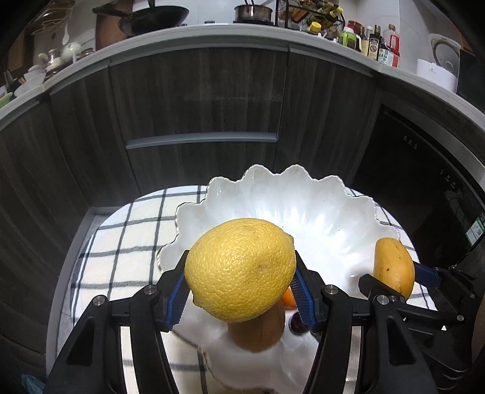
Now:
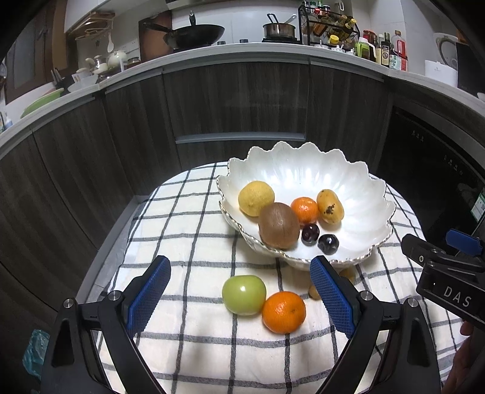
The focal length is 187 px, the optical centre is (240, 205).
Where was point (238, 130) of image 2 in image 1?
[197, 130]
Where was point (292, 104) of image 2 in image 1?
[263, 98]
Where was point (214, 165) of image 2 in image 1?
[165, 194]
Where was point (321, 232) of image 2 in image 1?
hidden
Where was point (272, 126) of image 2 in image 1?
[238, 124]
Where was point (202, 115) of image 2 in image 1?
[154, 113]
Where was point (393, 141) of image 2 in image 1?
[378, 143]
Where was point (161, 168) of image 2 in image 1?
[113, 177]
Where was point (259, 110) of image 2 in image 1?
[223, 105]
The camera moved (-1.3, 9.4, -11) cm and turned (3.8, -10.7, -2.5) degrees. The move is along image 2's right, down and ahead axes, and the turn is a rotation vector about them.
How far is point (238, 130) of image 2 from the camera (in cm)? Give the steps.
In image 1: (197, 130)
Lens distortion: too large to triangulate
Depth ~ 76.0 cm
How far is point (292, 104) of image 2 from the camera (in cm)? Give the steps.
In image 1: (263, 98)
Lens distortion: too large to triangulate
Depth ~ 65.5 cm
